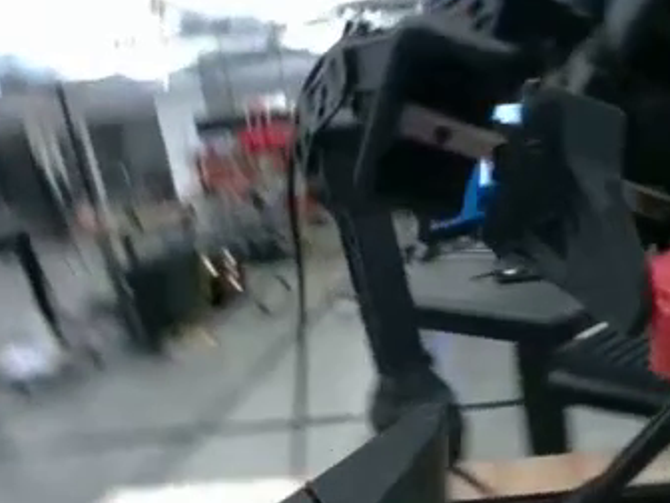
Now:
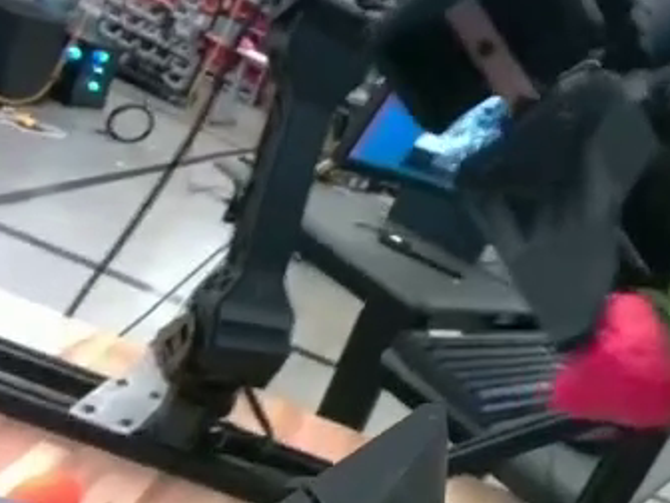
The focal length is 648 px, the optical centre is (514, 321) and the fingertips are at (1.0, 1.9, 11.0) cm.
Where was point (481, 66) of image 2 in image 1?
[450, 148]
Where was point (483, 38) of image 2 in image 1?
[437, 128]
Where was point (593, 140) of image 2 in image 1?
[565, 147]
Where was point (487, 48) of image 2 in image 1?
[444, 133]
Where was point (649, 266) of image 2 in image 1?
out of view
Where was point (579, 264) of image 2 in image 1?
[607, 256]
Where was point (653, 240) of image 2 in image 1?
out of view
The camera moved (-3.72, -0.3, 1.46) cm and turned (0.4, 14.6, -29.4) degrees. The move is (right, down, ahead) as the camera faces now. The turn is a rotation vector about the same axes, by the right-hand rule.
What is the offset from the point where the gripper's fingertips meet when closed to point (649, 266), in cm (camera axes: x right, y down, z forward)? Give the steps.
In image 1: out of view, so can't triangulate
Estimated depth ≈ 23.0 cm
Right of the camera = (x - centre x) · depth / focal length = (649 - 514) · 23.0 / 648 = 4.8 cm
Down from the camera = (y - centre y) · depth / focal length = (266 - 321) · 23.0 / 648 = -2.0 cm
From the fingertips = (right, down, depth) - fingertips = (4.8, -2.0, 23.0) - (1.0, 1.9, 11.0) = (3.8, -3.9, 12.0) cm
Would closing now pinch that exact spot? no
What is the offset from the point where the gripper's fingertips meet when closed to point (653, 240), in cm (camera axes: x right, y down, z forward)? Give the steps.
In image 1: out of view, so can't triangulate
Estimated depth ≈ 22.8 cm
Right of the camera = (x - centre x) · depth / focal length = (653 - 514) · 22.8 / 648 = 4.9 cm
Down from the camera = (y - centre y) · depth / focal length = (240 - 321) · 22.8 / 648 = -2.9 cm
From the fingertips = (right, down, depth) - fingertips = (4.9, -2.9, 22.8) - (1.0, 1.9, 11.0) = (3.9, -4.8, 11.8) cm
Would closing now pinch that exact spot? no
